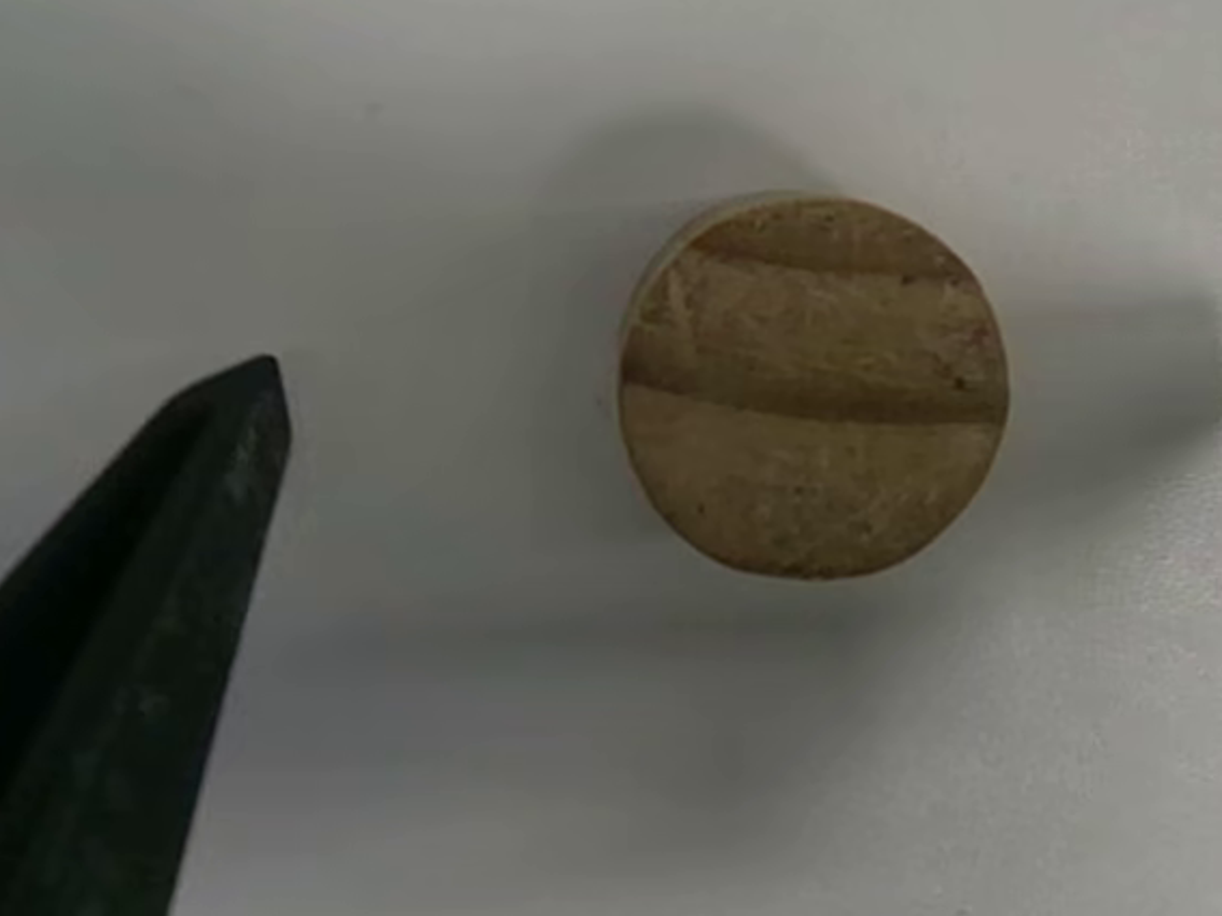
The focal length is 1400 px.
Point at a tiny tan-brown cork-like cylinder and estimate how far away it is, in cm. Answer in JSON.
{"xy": [809, 408], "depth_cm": 11.6}
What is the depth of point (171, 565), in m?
0.10
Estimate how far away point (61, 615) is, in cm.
9.1
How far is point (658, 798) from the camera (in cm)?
14.6
